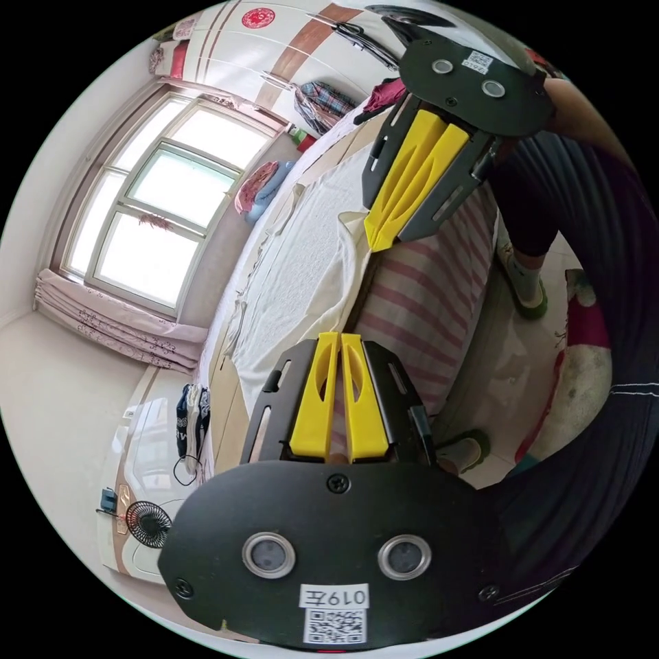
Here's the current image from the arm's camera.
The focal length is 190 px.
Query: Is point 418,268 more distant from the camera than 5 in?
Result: Yes.
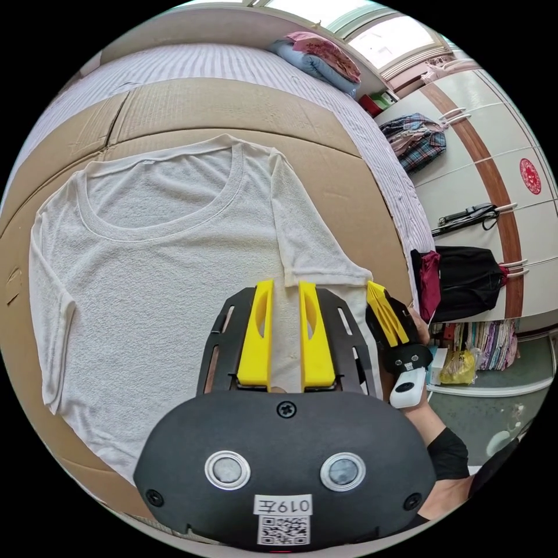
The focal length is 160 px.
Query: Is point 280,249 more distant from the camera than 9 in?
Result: Yes.
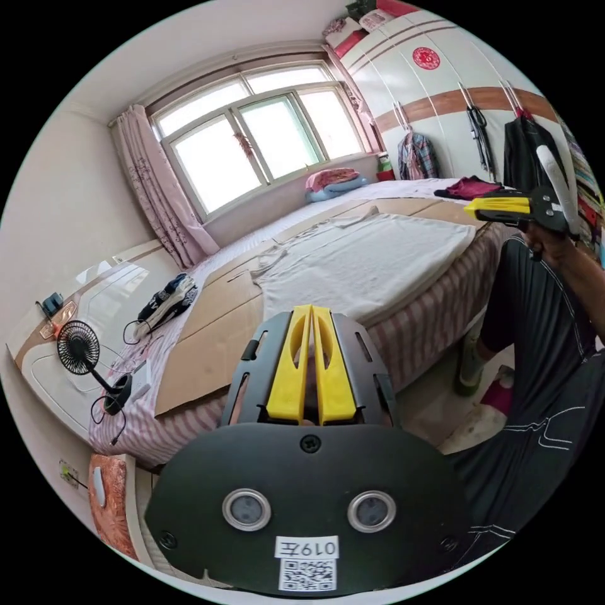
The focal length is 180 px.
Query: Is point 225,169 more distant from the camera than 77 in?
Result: Yes.
